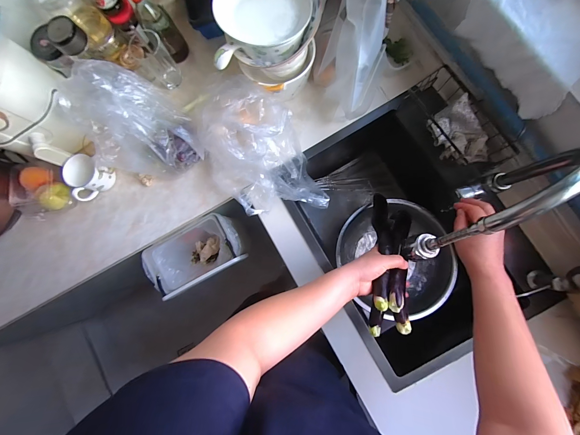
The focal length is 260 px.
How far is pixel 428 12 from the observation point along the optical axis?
0.523 meters

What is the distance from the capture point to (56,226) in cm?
64.0

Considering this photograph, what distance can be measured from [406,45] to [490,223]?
19.63 inches

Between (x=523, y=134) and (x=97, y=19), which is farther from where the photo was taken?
(x=97, y=19)

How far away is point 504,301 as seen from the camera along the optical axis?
372mm

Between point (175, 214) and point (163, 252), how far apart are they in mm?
184

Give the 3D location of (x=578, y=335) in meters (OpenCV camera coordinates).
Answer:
(0.568, 0.232, 0.503)

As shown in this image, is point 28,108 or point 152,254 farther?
point 152,254

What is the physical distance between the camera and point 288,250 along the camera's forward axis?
613 millimetres

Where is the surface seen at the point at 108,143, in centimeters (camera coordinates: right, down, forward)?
(-34.6, -14.0, 48.8)

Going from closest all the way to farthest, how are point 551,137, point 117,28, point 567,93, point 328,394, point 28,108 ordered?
point 328,394 < point 567,93 < point 551,137 < point 28,108 < point 117,28

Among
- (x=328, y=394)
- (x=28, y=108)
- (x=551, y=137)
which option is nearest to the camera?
(x=328, y=394)

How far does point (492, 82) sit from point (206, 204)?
651 mm

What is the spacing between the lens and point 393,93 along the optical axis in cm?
62.0

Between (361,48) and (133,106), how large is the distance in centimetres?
45.5

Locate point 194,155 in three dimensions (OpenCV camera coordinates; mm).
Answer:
(-219, -142, 587)

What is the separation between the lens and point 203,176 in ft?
2.124

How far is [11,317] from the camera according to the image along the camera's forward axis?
643 millimetres

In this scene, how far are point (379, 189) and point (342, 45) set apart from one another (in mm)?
433

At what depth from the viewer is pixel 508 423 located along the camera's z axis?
0.295 meters

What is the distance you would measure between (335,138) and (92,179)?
1.943 ft

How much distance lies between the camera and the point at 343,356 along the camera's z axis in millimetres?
570

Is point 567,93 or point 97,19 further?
point 97,19
